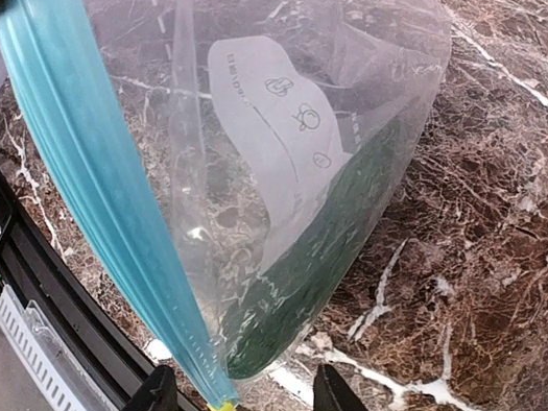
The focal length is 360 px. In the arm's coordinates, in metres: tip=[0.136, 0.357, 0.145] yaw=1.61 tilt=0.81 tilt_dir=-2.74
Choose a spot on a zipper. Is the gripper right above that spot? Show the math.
Zipper: pixel (92, 185)
Going straight down, the gripper lands at: (320, 339)
Gap right in the picture ≈ -0.003 m
Gap up in the picture ≈ 0.040 m
Picture right, in the arm's axes = (cos(yaw), sin(yaw)) = (cos(1.61), sin(1.61)) = (-0.039, 0.999)
Picture up, in the arm's axes = (-sin(yaw), cos(yaw)) = (-0.999, -0.039)
Move = gap right × picture right + gap up × picture up = -0.003 × (-0.039, 0.999) + 0.040 × (-0.999, -0.039) = (-0.040, -0.005) m
Target = tip + move = (0.136, 0.357) + (-0.040, -0.005) = (0.096, 0.352) m
Length of the move = √((-0.040)² + (-0.005)²) = 0.040 m
Lined up (within 0.02 m)? 0.040 ≥ 0.02, so no
